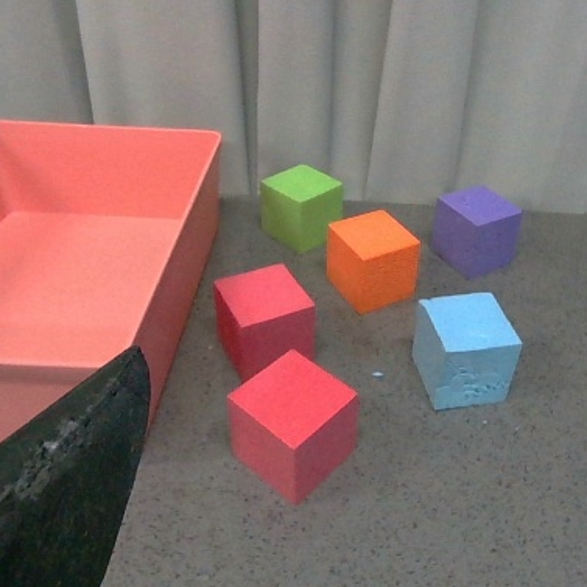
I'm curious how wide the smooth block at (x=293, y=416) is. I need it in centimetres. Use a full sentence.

The smooth block at (x=293, y=416) is approximately 8 cm in width.

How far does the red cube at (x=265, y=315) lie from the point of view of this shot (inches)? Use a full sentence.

The red cube at (x=265, y=315) sits 18 in from the camera.

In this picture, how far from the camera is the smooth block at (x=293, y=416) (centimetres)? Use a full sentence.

Seen from the camera, the smooth block at (x=293, y=416) lies at a depth of 38 cm.

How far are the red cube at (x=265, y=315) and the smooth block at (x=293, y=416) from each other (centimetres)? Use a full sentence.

The distance from the red cube at (x=265, y=315) to the smooth block at (x=293, y=416) is 10 cm.

